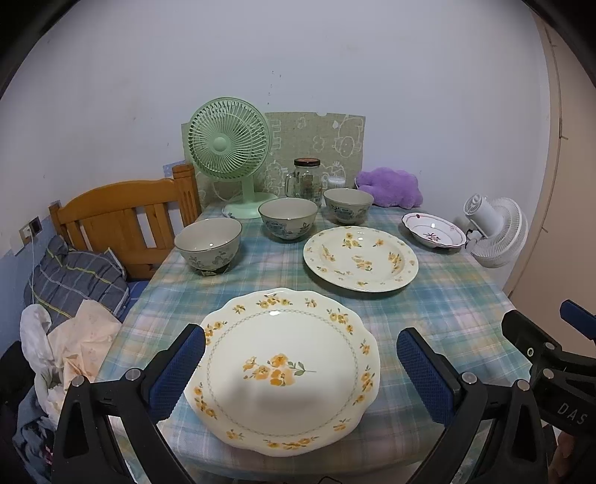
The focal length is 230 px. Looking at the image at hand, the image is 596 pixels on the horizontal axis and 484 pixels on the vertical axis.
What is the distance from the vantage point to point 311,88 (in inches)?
21.41

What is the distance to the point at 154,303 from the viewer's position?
1.054 feet

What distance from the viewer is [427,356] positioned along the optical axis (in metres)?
0.079

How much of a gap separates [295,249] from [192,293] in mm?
214

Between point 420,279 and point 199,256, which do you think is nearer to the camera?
point 199,256

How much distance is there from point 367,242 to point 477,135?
71.6 centimetres

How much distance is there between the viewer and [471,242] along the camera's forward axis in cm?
66.8

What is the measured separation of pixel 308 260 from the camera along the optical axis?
1.221 ft

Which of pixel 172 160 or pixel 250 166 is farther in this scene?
pixel 172 160

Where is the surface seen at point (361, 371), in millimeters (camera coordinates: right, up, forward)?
(65, -119, 215)

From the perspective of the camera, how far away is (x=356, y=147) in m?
0.654

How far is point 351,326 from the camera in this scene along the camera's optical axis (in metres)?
0.262

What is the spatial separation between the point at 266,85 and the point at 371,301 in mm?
652

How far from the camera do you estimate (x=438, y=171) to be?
684 mm

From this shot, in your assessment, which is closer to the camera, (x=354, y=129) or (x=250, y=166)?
(x=250, y=166)

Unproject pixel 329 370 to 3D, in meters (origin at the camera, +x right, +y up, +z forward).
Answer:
(0.033, -0.124, 0.233)

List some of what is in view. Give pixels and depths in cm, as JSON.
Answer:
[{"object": "scalloped plate", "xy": [283, 369], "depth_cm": 23.7}]

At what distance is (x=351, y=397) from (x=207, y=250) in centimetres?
27.8
